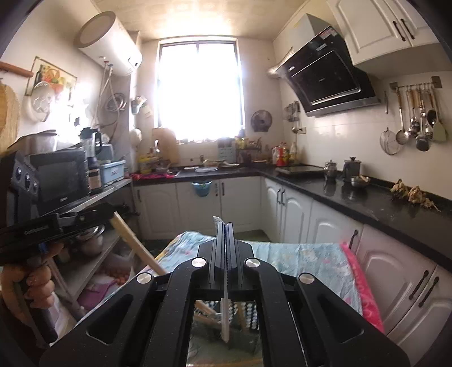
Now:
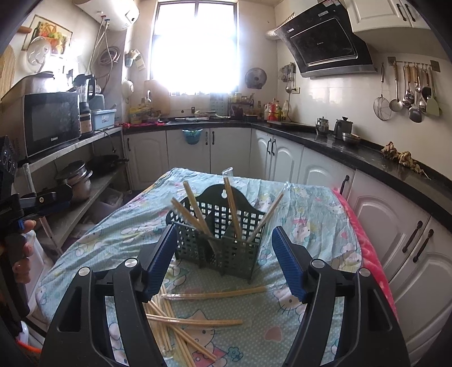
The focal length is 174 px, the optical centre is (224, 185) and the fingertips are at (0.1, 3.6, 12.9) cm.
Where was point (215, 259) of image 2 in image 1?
[223, 338]
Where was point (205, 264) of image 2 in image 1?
[214, 339]
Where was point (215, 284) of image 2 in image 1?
[223, 357]
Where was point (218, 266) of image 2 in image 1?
[225, 341]
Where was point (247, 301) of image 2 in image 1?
out of view
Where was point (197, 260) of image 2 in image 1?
[207, 337]
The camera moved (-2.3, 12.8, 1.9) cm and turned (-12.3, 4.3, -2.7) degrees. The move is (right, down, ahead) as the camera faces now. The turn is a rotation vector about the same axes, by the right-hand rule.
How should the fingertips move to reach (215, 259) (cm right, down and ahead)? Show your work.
In image 1: (223, 338)
Lens distortion: too large to triangulate
Depth: about 31.4 cm
Right of the camera: about -1.7 cm
Down from the camera: about 14.2 cm
From the fingertips = (right, down, depth) - fingertips = (-1.7, 14.2, 31.4) - (0.1, 3.6, 12.9) = (-1.8, 10.6, 18.5) cm
Between the fingers? no
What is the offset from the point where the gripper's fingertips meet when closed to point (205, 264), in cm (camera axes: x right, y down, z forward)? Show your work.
In image 1: (214, 339)
Lens distortion: too large to triangulate
Depth: about 32.9 cm
Right of the camera: about -4.0 cm
Down from the camera: about 16.1 cm
From the fingertips = (right, down, depth) - fingertips = (-4.0, 16.1, 32.9) - (0.1, 3.6, 12.9) = (-4.1, 12.5, 20.0) cm
Between the fingers? no
